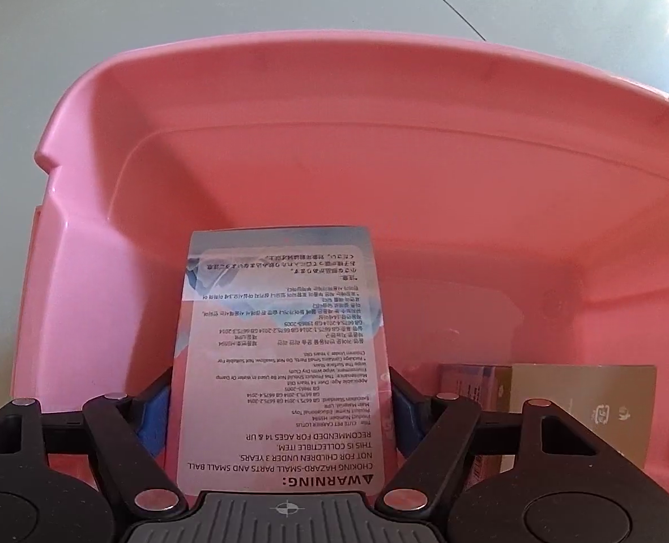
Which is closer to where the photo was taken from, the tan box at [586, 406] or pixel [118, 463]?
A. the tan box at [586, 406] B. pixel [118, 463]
B
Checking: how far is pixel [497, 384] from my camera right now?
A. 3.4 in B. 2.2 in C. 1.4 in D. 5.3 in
D
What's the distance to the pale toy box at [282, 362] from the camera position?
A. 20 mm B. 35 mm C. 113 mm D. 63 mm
C
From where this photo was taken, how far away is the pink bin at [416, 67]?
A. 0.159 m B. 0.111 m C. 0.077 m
B
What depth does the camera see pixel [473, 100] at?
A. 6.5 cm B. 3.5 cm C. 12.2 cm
C
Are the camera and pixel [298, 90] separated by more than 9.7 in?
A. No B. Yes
A
